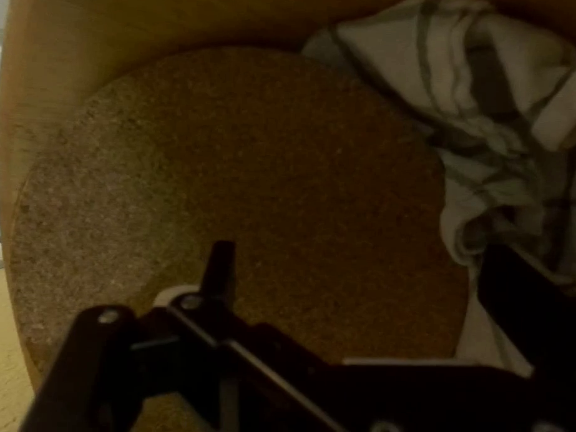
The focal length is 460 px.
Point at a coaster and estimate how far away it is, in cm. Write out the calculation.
Location: (217, 170)
Opposite edges: (15, 220), (442, 196)
Span in pixels = √((442 − 15)² + (220 − 196)²) = 428 px
Actual span ≈ 16.9 cm
Distance from the camera = focal length × actual span ÷ span in pixels = 460 × 16.9 ÷ 428 = 18.2 cm
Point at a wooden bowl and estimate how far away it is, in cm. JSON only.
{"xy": [54, 75], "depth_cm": 16.8}
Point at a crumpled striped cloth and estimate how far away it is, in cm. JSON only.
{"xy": [515, 126], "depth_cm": 15.5}
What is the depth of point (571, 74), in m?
0.139
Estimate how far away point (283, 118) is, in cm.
18.1
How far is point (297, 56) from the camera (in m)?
0.180
